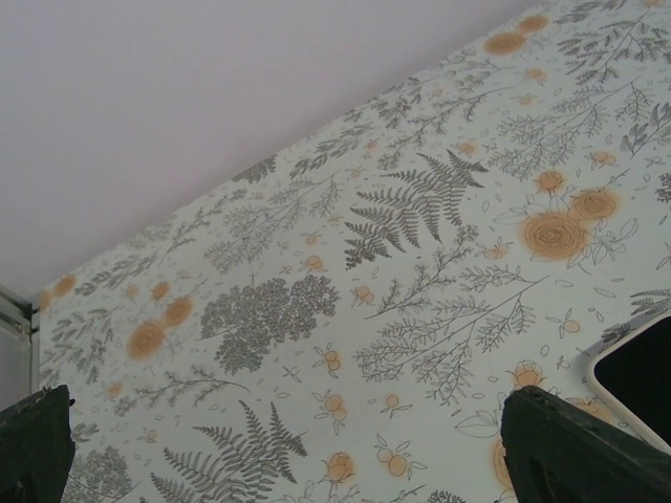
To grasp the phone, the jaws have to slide right.
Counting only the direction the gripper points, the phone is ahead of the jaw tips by 13.9 centimetres.
